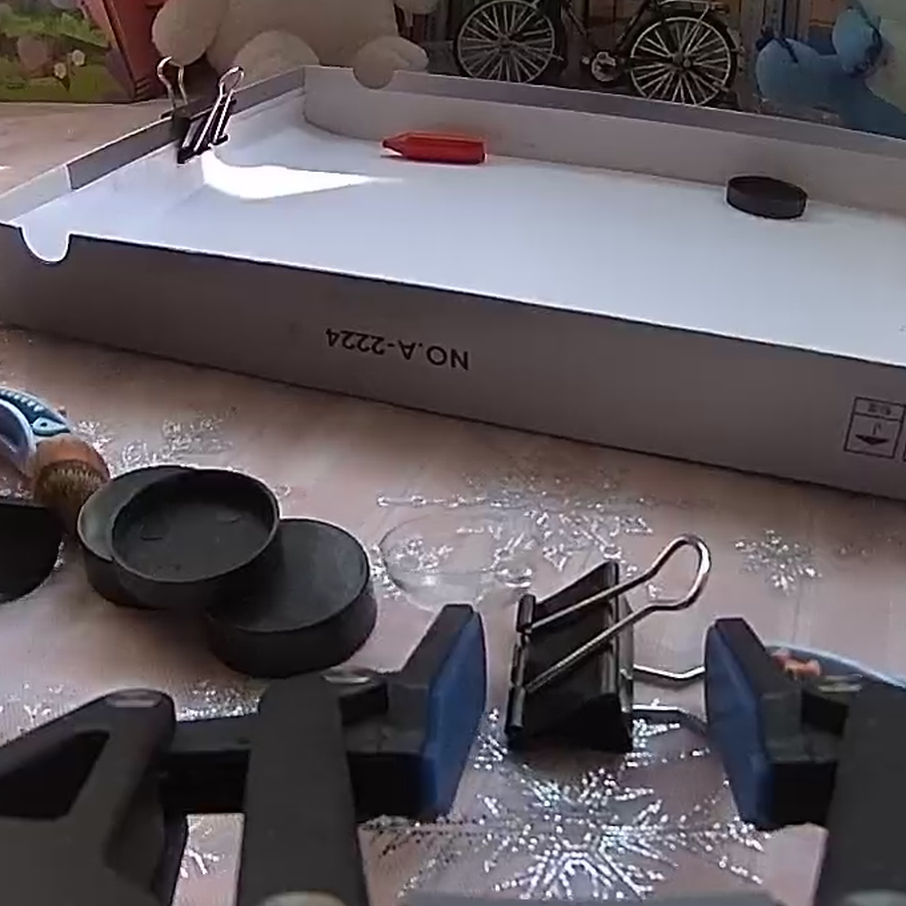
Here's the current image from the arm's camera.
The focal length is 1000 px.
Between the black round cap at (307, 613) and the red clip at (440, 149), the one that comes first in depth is the black round cap.
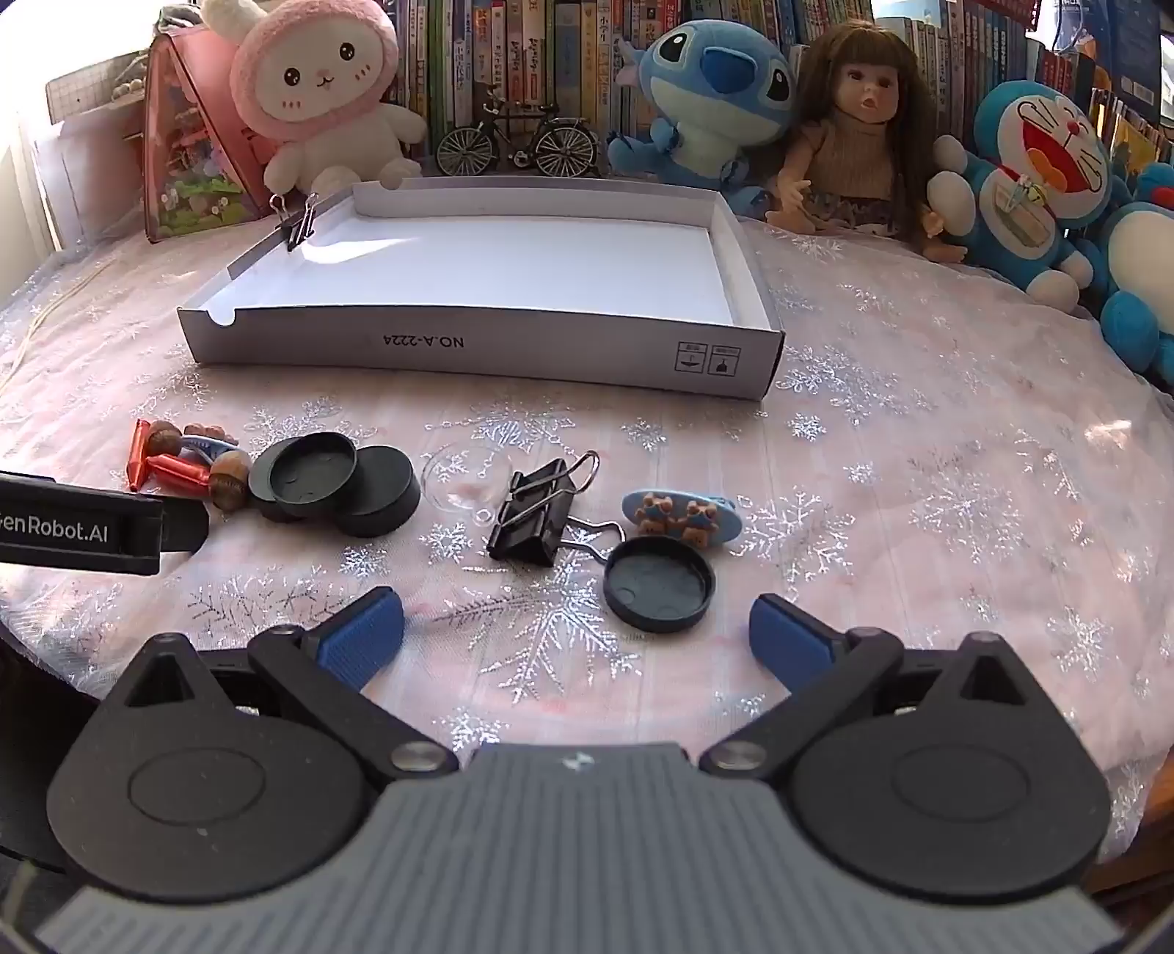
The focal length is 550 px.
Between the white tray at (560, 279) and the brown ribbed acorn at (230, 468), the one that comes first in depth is the brown ribbed acorn.
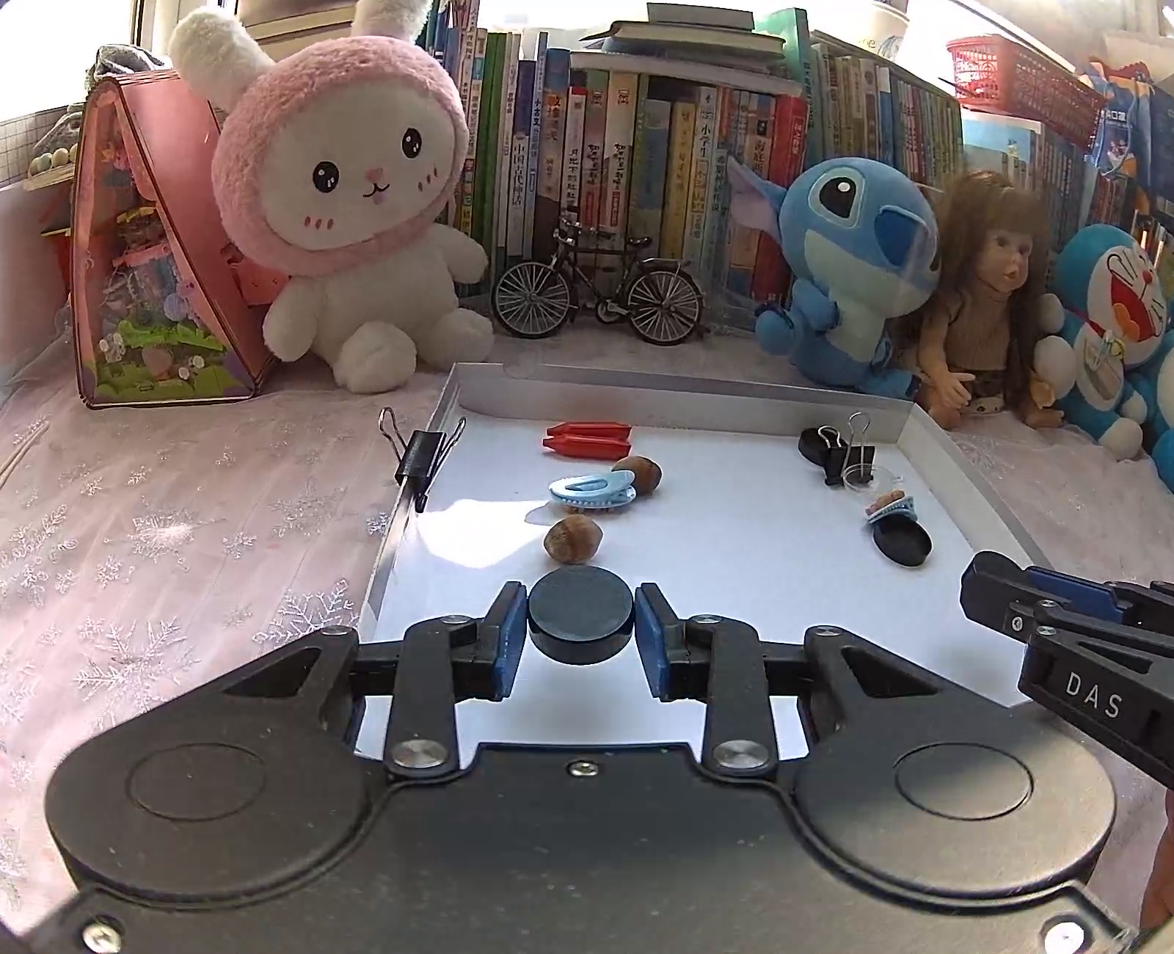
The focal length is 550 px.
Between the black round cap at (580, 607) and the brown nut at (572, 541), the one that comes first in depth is the black round cap.
